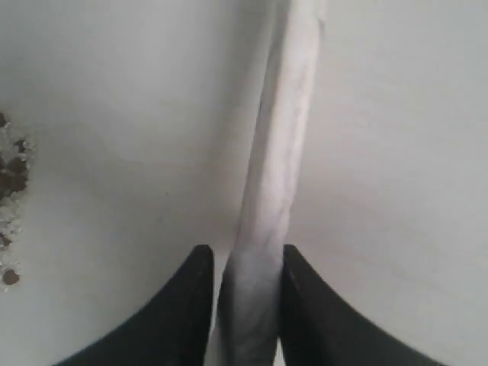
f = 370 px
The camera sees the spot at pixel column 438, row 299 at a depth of 0.124 m.
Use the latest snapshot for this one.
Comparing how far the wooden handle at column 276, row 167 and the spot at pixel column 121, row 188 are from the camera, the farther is the spot at pixel column 121, row 188.
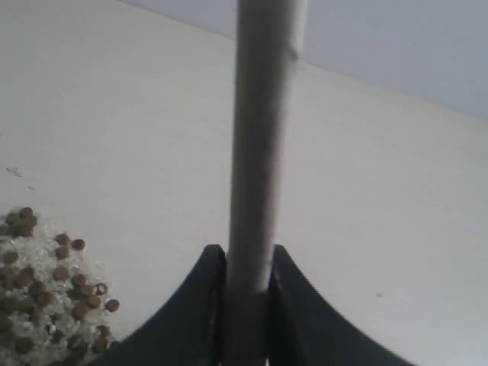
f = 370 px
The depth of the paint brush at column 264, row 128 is 0.070 m.
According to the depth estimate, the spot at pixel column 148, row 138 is 0.330 m from the camera.
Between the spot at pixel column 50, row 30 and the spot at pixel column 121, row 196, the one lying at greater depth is the spot at pixel column 50, row 30.
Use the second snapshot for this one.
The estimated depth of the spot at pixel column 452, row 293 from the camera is 0.341 m.
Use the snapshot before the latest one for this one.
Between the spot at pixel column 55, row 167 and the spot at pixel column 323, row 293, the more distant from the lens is the spot at pixel column 55, row 167.
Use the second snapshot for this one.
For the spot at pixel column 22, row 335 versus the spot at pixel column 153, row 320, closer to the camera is the spot at pixel column 153, row 320.
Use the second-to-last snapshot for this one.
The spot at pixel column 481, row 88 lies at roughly 0.112 m from the camera.
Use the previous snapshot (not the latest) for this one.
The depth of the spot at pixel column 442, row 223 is 0.120 m.
